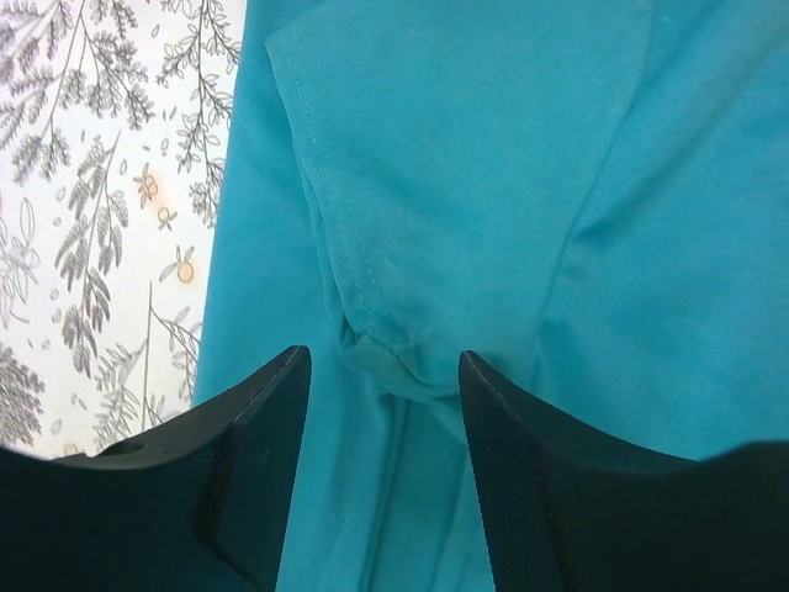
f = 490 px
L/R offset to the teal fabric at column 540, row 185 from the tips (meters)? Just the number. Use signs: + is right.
0.055

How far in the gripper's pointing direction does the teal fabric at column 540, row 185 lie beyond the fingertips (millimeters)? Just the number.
57

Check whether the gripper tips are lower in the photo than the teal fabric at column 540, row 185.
yes

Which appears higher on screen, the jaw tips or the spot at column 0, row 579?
the jaw tips

